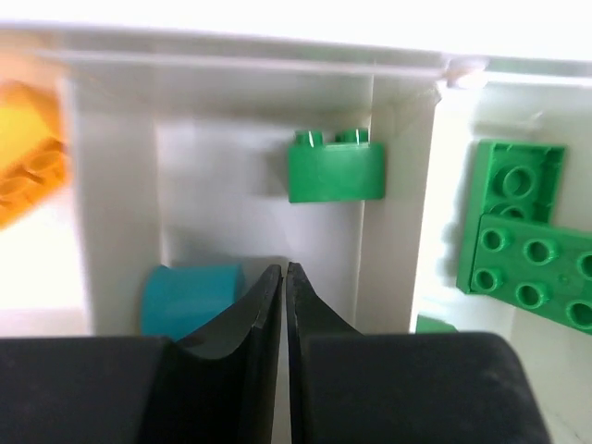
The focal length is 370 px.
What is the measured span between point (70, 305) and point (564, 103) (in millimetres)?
217

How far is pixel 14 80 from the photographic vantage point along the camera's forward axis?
112 millimetres

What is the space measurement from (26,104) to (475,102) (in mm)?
161

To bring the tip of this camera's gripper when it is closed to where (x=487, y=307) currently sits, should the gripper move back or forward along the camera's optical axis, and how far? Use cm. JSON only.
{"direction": "forward", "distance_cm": 2.0}

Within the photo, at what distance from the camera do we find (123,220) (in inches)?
4.58

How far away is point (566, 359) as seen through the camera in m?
0.14

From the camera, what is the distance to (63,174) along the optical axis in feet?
0.45

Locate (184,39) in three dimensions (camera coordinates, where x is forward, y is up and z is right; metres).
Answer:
(0.071, 0.036, -0.022)

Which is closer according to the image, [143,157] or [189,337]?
[189,337]

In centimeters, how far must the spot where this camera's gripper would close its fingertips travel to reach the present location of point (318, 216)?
2.8

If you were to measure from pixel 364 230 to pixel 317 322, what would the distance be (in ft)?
0.25

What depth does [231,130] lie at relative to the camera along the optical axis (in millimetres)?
147

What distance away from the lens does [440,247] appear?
0.16 m

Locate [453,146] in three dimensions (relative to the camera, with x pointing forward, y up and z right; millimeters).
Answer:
(151, 33, 65)

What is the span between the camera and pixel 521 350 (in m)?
0.17

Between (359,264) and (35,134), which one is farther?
(359,264)

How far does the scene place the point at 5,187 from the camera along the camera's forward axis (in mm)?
126

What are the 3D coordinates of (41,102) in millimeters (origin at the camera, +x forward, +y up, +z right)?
(116, 39, -83)

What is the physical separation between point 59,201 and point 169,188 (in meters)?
0.05

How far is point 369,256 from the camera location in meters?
0.15

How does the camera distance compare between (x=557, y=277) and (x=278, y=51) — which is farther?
(x=557, y=277)

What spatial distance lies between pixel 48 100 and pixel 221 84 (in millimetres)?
63

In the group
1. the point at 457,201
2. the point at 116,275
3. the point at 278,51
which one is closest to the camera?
the point at 278,51

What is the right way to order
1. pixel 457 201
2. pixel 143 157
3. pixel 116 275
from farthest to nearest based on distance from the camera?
pixel 457 201 > pixel 143 157 > pixel 116 275

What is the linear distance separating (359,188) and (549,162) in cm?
8.2

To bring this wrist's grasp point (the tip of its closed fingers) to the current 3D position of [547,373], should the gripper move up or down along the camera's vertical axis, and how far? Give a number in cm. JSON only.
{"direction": "down", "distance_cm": 4.3}

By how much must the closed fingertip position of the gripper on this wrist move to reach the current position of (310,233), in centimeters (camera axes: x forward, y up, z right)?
(1.0, 1.5, 1.1)
